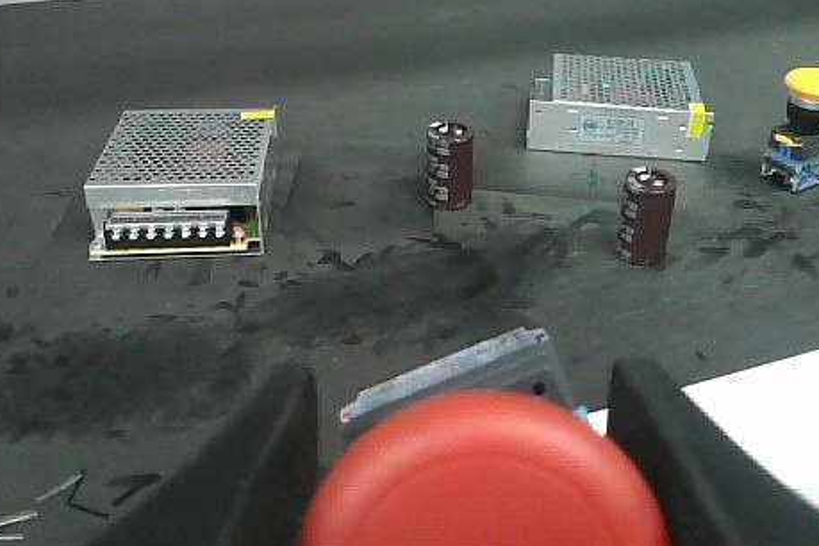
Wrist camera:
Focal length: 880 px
Operator: What length does the brown capacitor at pixel (652, 188) have?
Robot: roughly 0.055 meters
Operator: Edge to edge, how wide is the brown capacitor at pixel (652, 188)?
Robot: roughly 0.027 meters
Operator: Depth to the brown capacitor at pixel (652, 188), please.
Robot: roughly 0.495 meters
